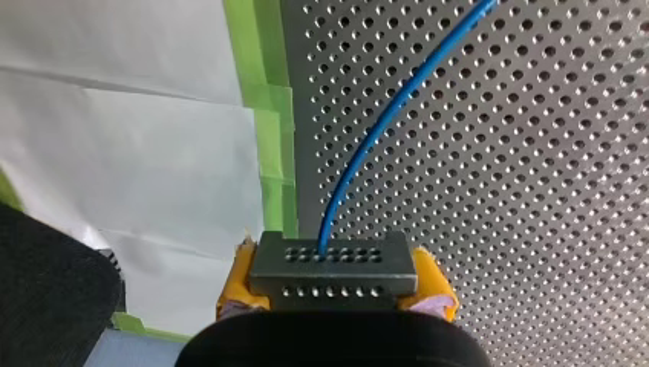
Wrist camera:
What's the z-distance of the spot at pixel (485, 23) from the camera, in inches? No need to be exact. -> 14 in
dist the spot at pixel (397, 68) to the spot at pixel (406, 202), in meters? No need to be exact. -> 0.15 m
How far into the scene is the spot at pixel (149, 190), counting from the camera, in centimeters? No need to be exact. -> 58 cm
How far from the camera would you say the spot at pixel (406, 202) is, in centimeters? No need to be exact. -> 48 cm
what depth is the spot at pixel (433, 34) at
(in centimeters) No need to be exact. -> 37 cm
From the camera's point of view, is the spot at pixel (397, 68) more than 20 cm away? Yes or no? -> Yes
